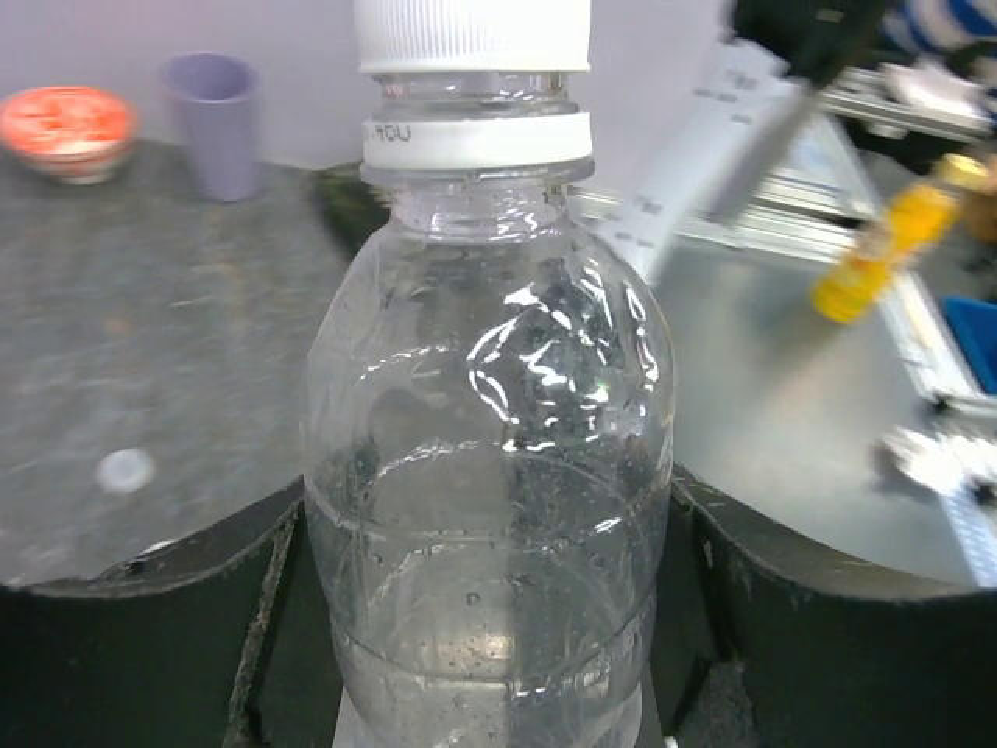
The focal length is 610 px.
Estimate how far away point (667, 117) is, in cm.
72.5
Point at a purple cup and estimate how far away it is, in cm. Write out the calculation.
Position in the image: (214, 102)
Opposite edges: (207, 52), (214, 199)
Size in pixels = sqrt((214 - 207)^2 + (199 - 52)^2) = 147 px
Real size ≈ 14.4 cm
Depth = focal length * real size / size in pixels = 610 * 14.4 / 147 = 59.8 cm
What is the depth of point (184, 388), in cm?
52.3
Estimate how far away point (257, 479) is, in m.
0.492
